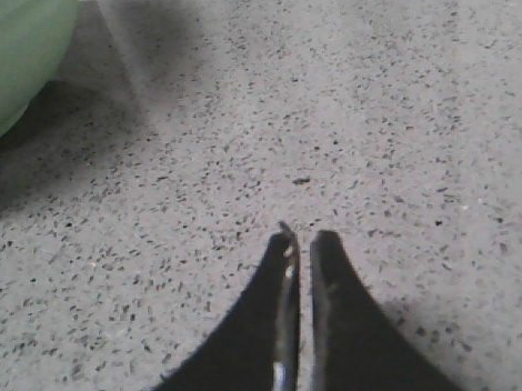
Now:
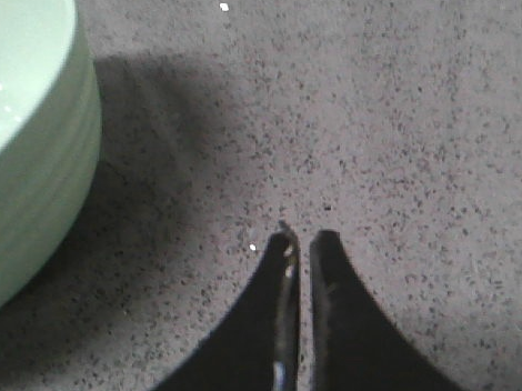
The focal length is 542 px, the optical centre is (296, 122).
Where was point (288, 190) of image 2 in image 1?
[258, 71]
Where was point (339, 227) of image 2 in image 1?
[305, 92]
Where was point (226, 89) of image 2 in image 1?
[207, 10]
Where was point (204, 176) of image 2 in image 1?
[179, 67]
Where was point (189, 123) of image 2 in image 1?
[169, 34]
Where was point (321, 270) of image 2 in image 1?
on the gripper
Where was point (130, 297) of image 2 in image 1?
[95, 153]
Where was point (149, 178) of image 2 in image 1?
[126, 72]
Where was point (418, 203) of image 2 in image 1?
[383, 70]
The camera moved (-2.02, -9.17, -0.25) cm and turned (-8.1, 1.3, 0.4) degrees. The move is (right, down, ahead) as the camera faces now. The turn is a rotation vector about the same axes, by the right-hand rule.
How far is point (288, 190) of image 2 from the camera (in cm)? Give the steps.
In image 1: (258, 71)
Lens distortion: small
Without the rotation = (258, 71) rotated by (8.1, -1.3, -0.4) degrees = (244, -8)
Shift in y = -8 − 190 = -198 px
Pixels from centre = -8 − 122 = -130 px
Depth = (focal length × move down − pixels from centre × move ahead) ÷ shift = (542 × (-9.17) − (-130) × (-0.25)) ÷ (-198) = (-4970.14 − 32.5) ÷ (-198) = -5002.64 ÷ (-198) = 25.3 cm
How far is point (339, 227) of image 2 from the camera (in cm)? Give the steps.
In image 1: (305, 92)
Lens distortion: small
Without the rotation = (305, 92) rotated by (8.1, -1.3, -0.4) degrees = (292, 14)
Shift in y = 14 − 227 = -213 px
Pixels from centre = 14 − 122 = -108 px
Depth = (focal length × move down − pixels from centre × move ahead) ÷ shift = (542 × (-9.17) − (-108) × (-0.25)) ÷ (-213) = (-4970.14 − 27) ÷ (-213) = -4997.14 ÷ (-213) = 23.5 cm
